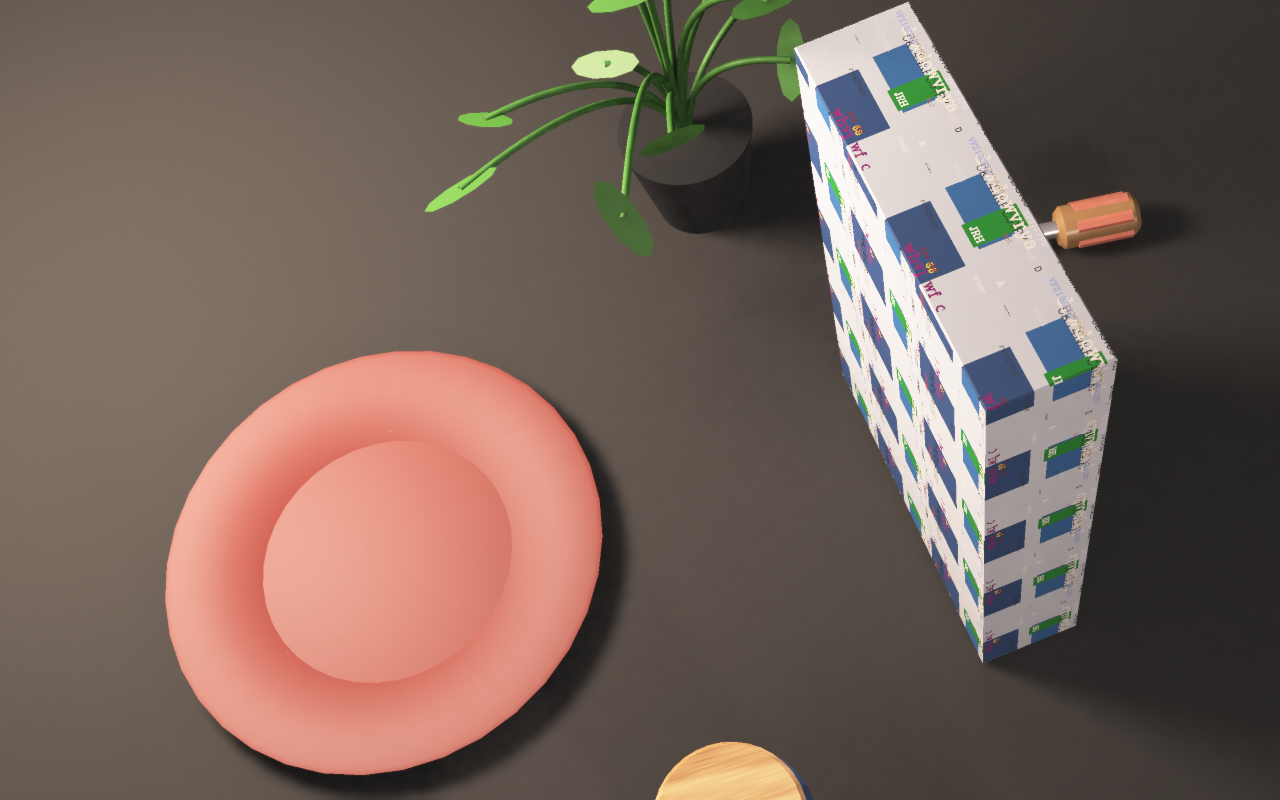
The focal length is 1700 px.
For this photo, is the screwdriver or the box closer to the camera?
the box
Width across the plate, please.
25.7 cm
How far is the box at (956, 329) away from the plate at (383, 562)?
44.3 cm
